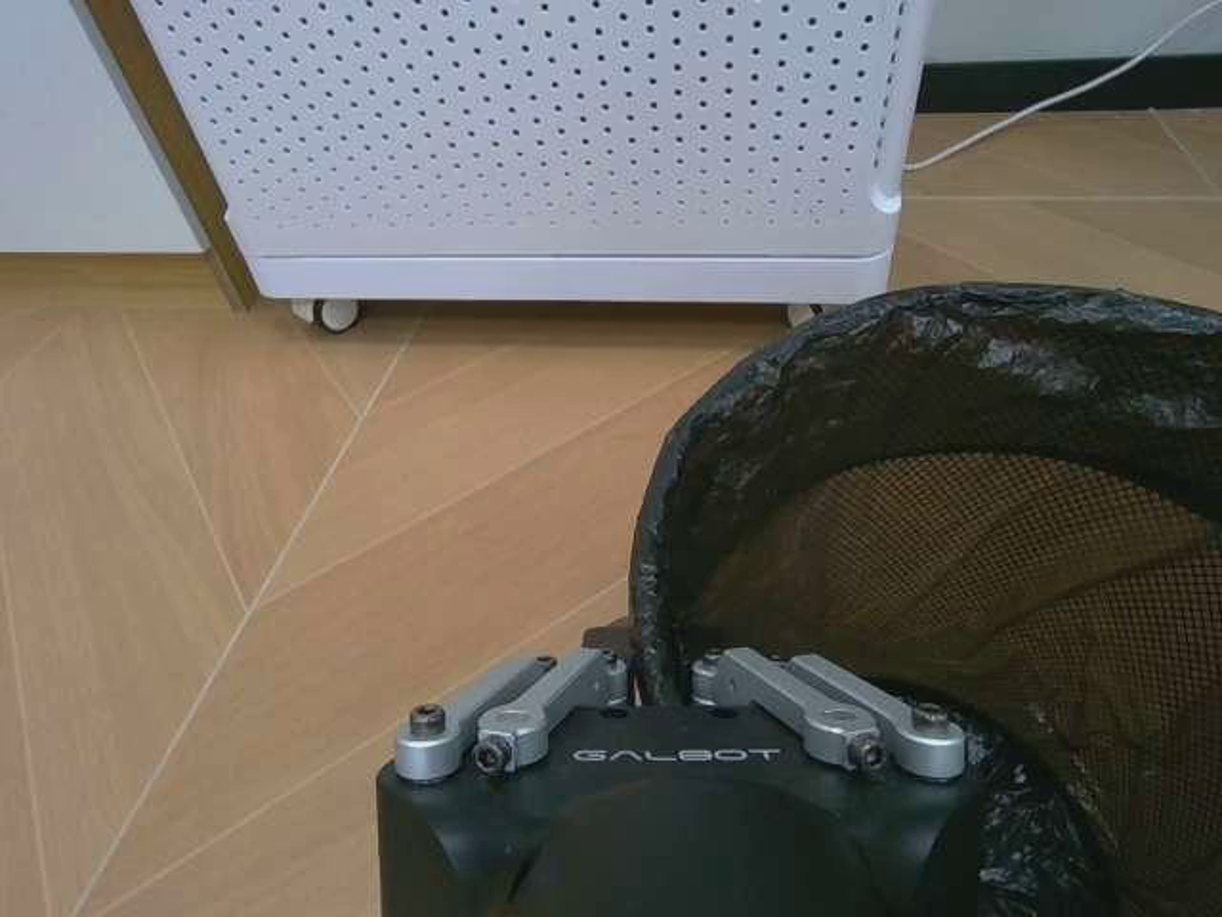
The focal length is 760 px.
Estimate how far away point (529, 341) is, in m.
0.725
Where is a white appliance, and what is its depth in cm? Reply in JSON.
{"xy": [537, 132], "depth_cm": 56.5}
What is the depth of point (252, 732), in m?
0.469
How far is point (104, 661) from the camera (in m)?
0.511
